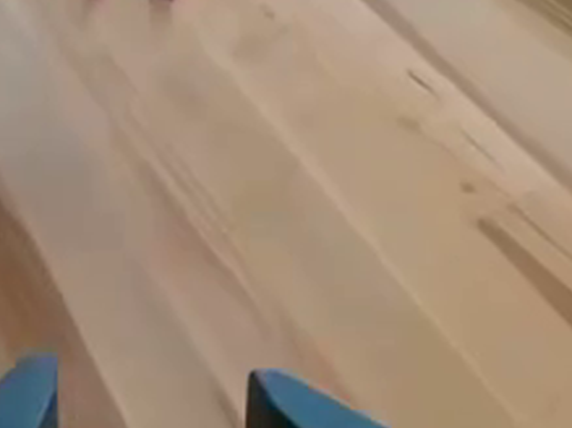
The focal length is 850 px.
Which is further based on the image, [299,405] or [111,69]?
[111,69]

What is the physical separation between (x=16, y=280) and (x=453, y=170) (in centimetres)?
21.4

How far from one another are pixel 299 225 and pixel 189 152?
0.242 ft

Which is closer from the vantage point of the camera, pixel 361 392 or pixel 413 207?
pixel 361 392

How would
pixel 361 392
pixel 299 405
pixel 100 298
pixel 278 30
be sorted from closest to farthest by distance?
pixel 299 405
pixel 361 392
pixel 100 298
pixel 278 30

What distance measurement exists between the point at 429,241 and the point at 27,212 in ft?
0.646

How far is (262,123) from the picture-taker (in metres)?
0.451

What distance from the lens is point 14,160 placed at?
44.8 centimetres

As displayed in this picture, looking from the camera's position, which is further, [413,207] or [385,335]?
[413,207]

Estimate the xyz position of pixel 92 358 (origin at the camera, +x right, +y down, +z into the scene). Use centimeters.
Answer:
(-8.8, 6.6, 37.4)

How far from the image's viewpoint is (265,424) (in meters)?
0.099

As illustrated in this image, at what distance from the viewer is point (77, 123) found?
0.460 meters

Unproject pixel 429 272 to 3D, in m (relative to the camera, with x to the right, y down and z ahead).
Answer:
(0.060, 0.026, 0.392)

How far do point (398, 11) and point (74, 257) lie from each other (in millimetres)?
223

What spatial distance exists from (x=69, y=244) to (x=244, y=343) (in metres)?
0.105

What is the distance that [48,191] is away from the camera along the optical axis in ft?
1.420

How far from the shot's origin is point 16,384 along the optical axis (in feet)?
0.297

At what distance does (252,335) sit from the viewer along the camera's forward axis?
14.88 inches

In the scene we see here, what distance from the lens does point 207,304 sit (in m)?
0.388

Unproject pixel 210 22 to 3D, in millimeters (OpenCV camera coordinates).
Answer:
(-46, -111, 500)

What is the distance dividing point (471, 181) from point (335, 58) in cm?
10.5

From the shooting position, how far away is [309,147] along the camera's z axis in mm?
439

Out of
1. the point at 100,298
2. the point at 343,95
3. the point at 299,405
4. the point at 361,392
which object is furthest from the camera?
the point at 343,95
